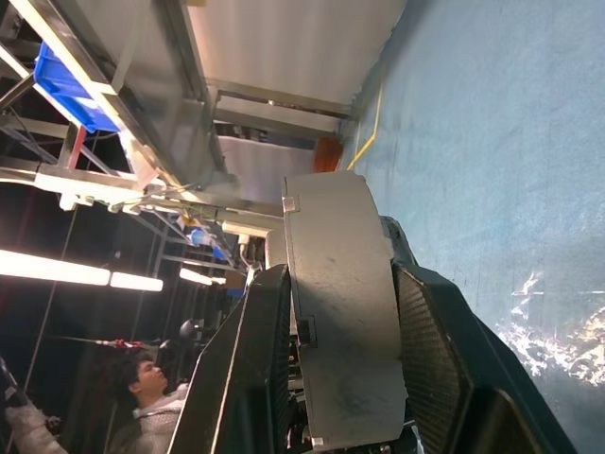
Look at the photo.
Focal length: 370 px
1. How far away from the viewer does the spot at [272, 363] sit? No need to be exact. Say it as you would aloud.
Six centimetres.
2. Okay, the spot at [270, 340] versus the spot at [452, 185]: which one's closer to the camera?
The spot at [270, 340].
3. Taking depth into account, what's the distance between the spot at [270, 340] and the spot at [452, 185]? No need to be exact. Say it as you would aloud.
Thirty-four centimetres.
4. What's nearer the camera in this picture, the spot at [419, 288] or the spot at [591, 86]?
The spot at [419, 288].
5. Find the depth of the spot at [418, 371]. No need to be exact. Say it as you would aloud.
Eight centimetres.
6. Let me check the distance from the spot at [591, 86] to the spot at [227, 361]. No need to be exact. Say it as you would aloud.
Twenty-six centimetres.
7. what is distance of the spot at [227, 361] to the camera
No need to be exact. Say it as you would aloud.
Seven centimetres.
